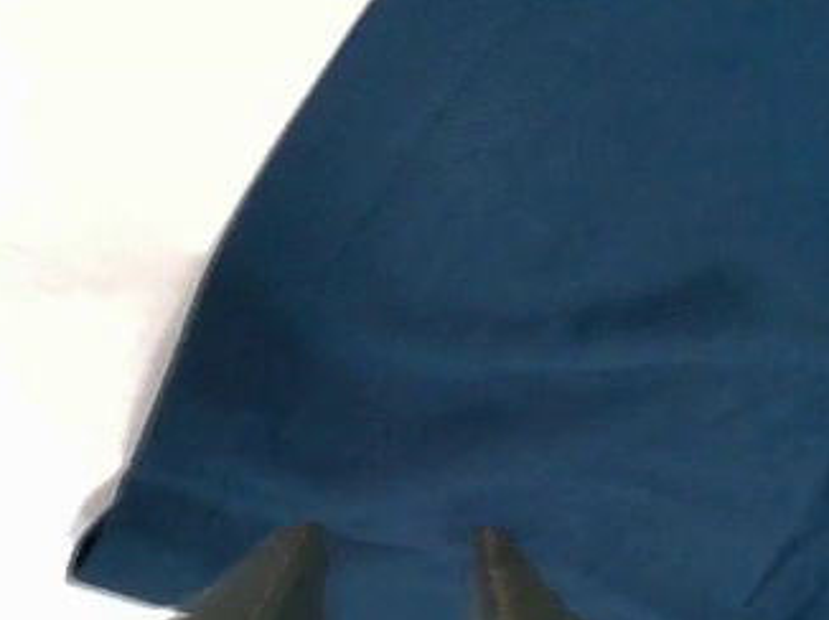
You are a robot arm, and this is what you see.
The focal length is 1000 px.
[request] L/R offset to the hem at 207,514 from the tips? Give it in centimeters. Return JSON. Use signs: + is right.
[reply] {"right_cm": -4.5}
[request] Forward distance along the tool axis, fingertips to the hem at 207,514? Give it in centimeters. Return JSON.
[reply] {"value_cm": 4.8}
